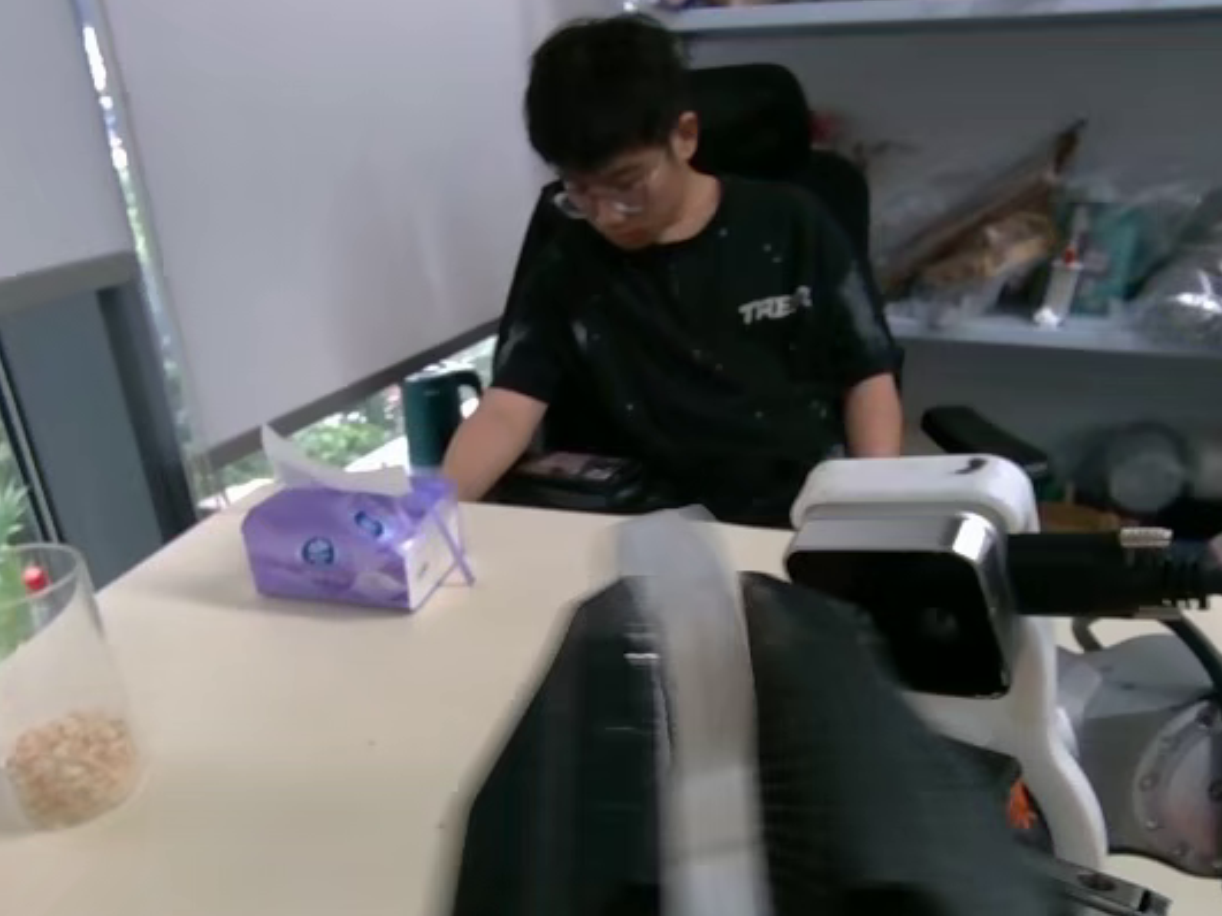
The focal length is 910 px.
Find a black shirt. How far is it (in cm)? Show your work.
Position in the image: (721, 344)
Edge pixels: (560, 231), (841, 407)
Apparent size = sqrt((841 - 560)^2 + (407 - 231)^2) = 332 px
Real size ≈ 41.5 cm
Depth = focal length * real size / apparent size = 910 * 41.5 / 332 = 113.8 cm
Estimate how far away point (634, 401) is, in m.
1.113
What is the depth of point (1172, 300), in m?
1.318
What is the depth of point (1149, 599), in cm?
16.0
